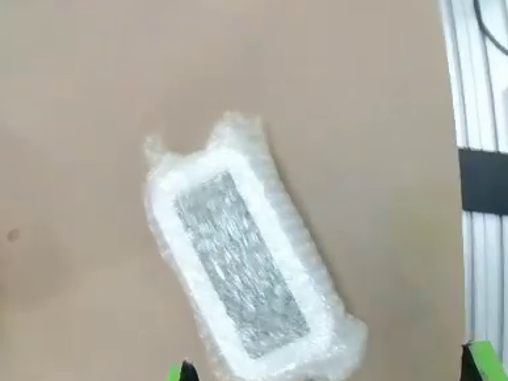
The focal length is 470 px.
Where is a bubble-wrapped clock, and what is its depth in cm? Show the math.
Pixel: (248, 258)
Edge pixels: (189, 155), (306, 379)
Apparent size = √((306 - 189)² + (379 - 155)²) = 253 px
Physical size ≈ 15.2 cm
Distance from the camera = focal length × physical size / apparent size = 470 × 15.2 / 253 = 28.2 cm
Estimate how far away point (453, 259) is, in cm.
31.4
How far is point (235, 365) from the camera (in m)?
0.276
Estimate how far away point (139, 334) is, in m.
0.336
